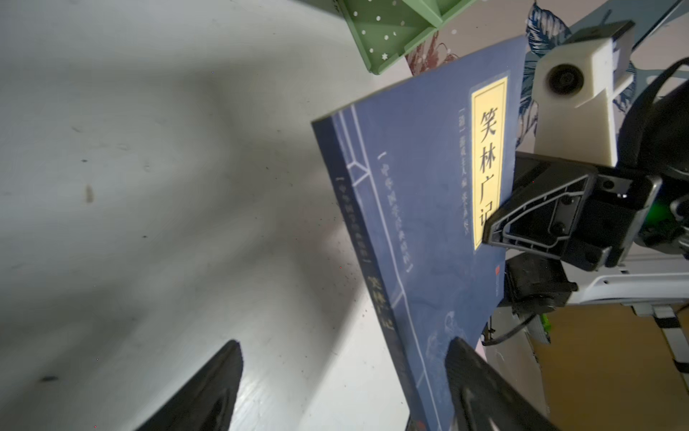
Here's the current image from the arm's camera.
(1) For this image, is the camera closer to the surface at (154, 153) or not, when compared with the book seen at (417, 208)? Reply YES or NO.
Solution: NO
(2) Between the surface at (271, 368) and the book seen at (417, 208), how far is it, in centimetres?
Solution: My estimate is 13.9 cm.
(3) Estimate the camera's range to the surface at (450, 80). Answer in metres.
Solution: Maybe 0.103 m.
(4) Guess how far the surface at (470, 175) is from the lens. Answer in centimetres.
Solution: Depth: 13.2 cm.
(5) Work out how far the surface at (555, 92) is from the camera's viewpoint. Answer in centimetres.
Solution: The surface at (555, 92) sits about 16.8 cm away.
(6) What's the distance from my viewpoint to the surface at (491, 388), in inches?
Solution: Its depth is about 2.7 in.
